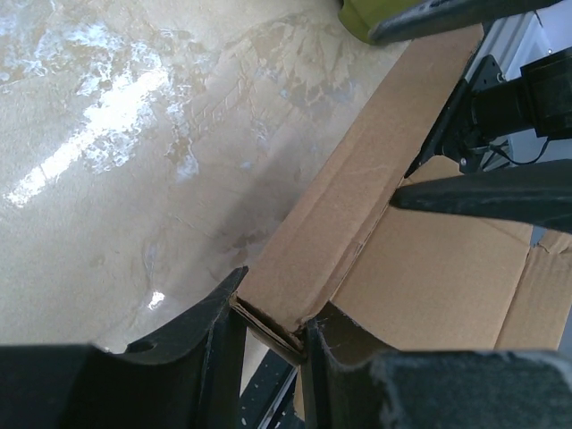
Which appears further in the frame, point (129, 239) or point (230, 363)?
point (129, 239)

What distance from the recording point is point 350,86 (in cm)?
34.6

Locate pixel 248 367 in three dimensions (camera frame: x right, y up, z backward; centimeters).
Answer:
(-3.3, -11.7, -26.9)

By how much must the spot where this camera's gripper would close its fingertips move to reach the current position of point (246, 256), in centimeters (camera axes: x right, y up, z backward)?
(-2.7, -0.7, -12.5)

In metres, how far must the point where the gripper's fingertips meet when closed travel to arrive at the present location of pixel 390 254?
0.073

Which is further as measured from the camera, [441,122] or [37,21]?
[441,122]

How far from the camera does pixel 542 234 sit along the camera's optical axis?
8.18 inches

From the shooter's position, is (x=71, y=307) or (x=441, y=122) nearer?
(x=71, y=307)

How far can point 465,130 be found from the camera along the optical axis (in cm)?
42.8

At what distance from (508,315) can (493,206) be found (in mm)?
119

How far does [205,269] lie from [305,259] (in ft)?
0.556

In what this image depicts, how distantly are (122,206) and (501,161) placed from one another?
48.2 cm

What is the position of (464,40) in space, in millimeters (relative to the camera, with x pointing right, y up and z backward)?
(67, 69, -134)

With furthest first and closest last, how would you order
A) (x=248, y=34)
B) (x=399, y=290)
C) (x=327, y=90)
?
1. (x=327, y=90)
2. (x=248, y=34)
3. (x=399, y=290)

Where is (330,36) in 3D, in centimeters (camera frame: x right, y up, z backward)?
(3.7, 17.5, -33.4)

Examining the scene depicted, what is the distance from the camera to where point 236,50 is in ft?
0.912

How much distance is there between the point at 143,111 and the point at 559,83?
1.262 ft

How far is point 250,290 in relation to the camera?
97 mm

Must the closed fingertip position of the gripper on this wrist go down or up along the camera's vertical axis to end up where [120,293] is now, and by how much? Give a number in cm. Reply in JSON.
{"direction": "down", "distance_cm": 2.5}

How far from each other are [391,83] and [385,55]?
0.938 feet

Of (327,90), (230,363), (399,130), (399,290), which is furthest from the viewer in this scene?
(327,90)

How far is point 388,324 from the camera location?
0.583 ft

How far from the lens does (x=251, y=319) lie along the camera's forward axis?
9.9cm

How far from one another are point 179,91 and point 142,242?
0.111 metres

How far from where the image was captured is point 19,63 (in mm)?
200

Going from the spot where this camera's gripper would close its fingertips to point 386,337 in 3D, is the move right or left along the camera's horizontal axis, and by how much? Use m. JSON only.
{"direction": "right", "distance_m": 0.056}

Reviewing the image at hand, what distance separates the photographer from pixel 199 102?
259 millimetres
